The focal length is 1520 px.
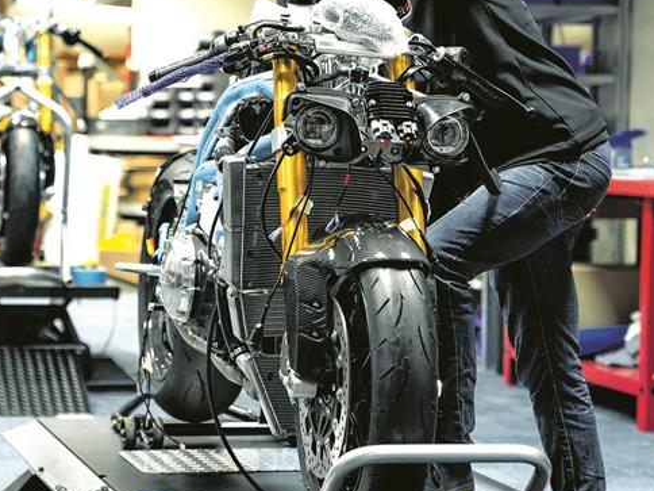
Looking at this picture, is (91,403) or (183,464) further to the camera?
(91,403)

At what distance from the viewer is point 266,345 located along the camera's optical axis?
2.81m

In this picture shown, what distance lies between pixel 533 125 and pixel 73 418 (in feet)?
4.94

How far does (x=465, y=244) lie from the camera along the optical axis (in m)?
2.89

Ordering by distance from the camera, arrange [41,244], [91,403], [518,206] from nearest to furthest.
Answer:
[518,206], [91,403], [41,244]

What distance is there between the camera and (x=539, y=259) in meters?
3.15

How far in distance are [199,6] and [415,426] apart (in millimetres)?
11944

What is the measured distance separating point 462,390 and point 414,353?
766 millimetres

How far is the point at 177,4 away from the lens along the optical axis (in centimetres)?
1402

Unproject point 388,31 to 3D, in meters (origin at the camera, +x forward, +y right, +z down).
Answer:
(2.64, 0.11, -0.37)

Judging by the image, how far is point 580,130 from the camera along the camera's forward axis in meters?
3.00

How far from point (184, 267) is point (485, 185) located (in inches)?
28.4

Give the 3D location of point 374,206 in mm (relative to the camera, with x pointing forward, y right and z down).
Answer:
(2723, 85, -70)

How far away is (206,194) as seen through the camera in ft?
10.6

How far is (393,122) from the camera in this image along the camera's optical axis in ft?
8.48

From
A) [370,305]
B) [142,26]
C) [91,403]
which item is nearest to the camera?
[370,305]

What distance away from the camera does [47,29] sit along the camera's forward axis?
5908 mm

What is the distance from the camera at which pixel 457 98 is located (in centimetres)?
264

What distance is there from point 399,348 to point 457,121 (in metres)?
0.42

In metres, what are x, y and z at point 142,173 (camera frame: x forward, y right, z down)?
(11.50, -1.40, -0.54)

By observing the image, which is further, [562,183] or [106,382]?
[106,382]

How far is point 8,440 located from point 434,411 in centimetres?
166

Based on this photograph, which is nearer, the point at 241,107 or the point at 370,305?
the point at 370,305
